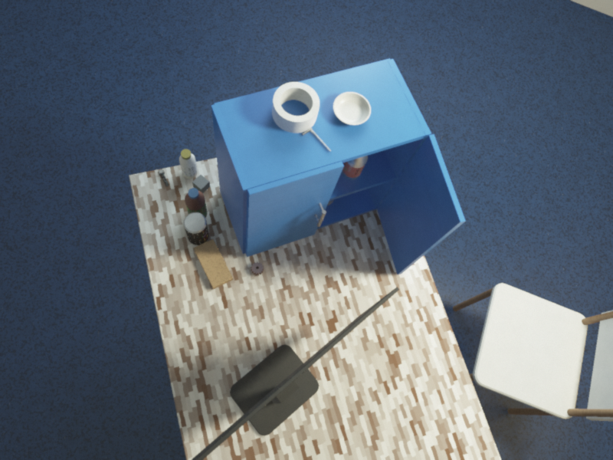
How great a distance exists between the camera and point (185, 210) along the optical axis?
1578 millimetres

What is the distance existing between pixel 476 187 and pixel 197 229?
1.843 metres

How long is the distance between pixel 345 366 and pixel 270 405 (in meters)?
0.248

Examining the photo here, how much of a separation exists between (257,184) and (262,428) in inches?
28.14

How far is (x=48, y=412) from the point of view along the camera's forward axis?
2.115 m

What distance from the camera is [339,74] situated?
122.9 centimetres

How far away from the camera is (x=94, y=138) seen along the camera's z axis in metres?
2.564

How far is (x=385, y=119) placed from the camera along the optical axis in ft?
3.940

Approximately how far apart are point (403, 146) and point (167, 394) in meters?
1.564

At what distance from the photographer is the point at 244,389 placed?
1411 mm

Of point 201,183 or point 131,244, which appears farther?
point 131,244

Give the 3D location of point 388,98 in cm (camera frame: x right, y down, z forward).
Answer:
(20.3, -32.6, 122.3)

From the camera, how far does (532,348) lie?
1.997 metres

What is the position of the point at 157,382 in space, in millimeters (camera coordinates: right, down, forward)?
(-668, 682, 2208)

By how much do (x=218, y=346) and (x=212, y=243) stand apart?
314 mm

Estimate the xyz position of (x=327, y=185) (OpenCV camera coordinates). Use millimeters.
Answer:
(52, -110, 1226)

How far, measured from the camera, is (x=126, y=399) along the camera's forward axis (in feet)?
7.118

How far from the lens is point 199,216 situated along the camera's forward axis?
4.754 feet

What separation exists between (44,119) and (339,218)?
1827 mm

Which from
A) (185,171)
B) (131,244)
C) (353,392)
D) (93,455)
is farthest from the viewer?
(131,244)

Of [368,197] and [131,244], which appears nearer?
[368,197]

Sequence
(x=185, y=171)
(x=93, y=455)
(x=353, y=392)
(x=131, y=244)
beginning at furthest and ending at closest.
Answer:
(x=131, y=244)
(x=93, y=455)
(x=185, y=171)
(x=353, y=392)

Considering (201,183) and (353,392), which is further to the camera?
(201,183)
